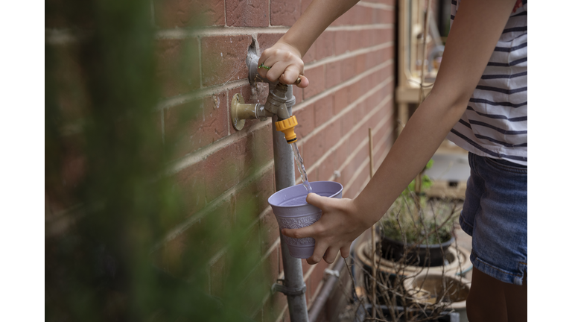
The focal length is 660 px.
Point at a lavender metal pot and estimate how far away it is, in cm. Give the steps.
Position in the image: (301, 212)
Endpoints: (290, 254), (314, 181)
Apparent size = √((314 − 290)² + (254 − 181)²) = 77 px
Actual size ≈ 11.9 cm
Distance = focal length × actual size ÷ apparent size = 660 × 11.9 ÷ 77 = 102.0 cm
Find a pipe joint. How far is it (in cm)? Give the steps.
Position in the image: (288, 289)
Endpoints: (272, 288), (305, 291)
Apparent size = √((305 − 272)² + (291 − 288)²) = 33 px
Actual size ≈ 6.2 cm
Distance = focal length × actual size ÷ apparent size = 660 × 6.2 ÷ 33 = 124.0 cm
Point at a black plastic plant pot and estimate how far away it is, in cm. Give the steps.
Position in the image: (414, 252)
Endpoints: (377, 246), (444, 253)
Apparent size = √((444 − 377)² + (253 − 246)²) = 67 px
Actual size ≈ 18.3 cm
Distance = focal length × actual size ÷ apparent size = 660 × 18.3 ÷ 67 = 180.3 cm
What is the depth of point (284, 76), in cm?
99.4
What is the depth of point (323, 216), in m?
0.99
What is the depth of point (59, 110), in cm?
54.2
